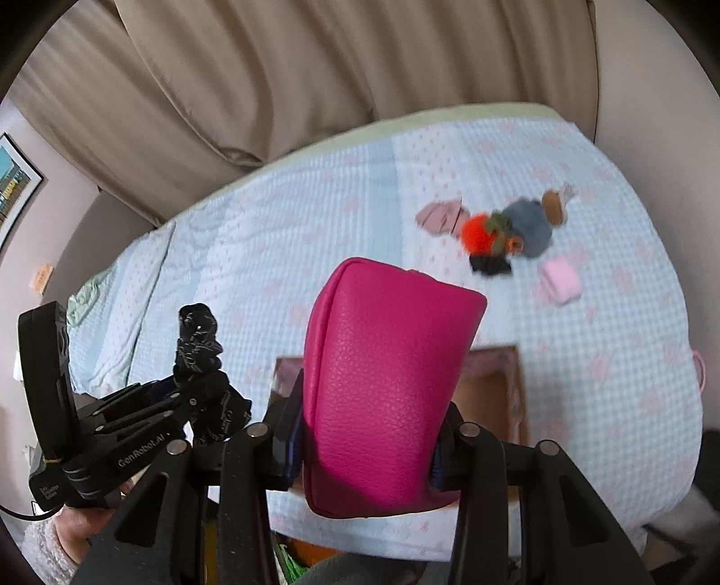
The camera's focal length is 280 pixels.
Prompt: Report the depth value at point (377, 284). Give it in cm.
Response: Maybe 9 centimetres.

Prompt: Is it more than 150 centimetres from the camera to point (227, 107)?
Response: no

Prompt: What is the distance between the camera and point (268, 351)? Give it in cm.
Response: Roughly 50 centimetres.

